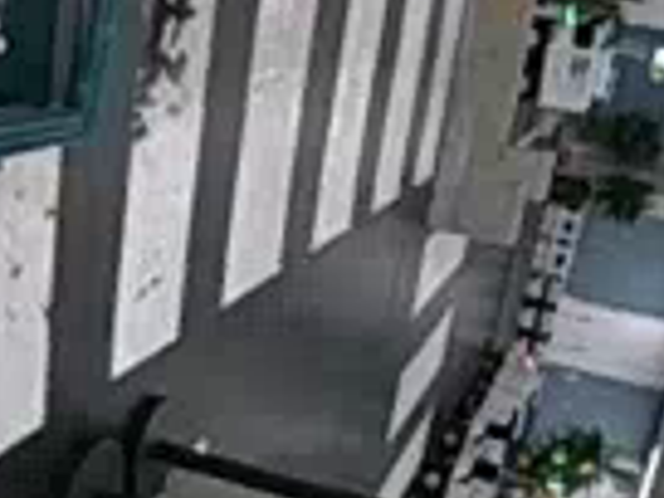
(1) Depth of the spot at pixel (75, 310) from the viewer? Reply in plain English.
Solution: Looking through the camera, the spot at pixel (75, 310) is about 2.461 meters away.
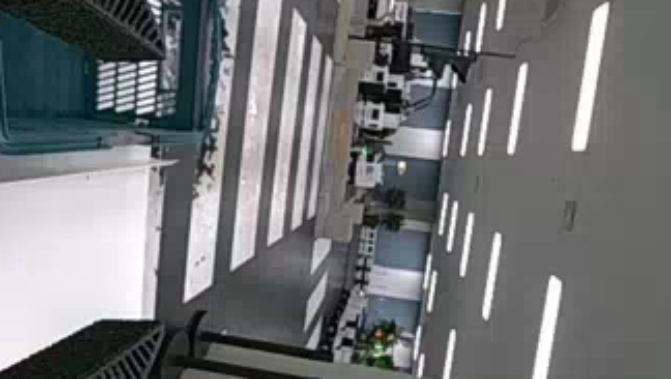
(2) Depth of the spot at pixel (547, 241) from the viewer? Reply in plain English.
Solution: Looking through the camera, the spot at pixel (547, 241) is about 4.436 meters away.
